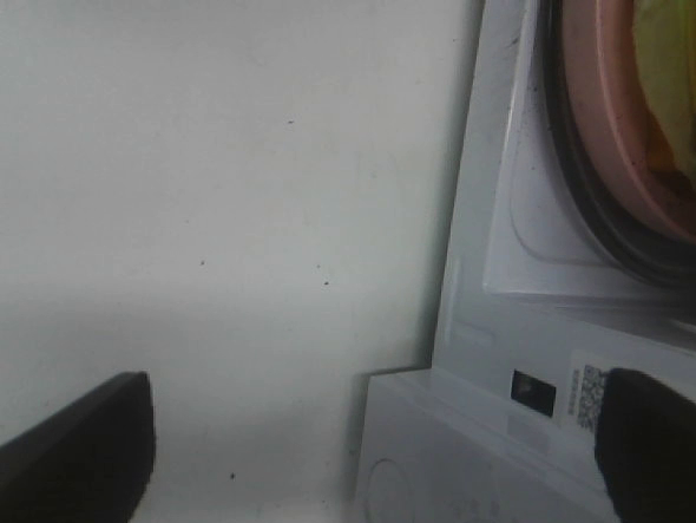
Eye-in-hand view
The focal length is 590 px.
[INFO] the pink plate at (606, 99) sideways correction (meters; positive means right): +0.10
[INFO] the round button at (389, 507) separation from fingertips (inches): 6
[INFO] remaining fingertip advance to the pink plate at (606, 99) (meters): 0.15
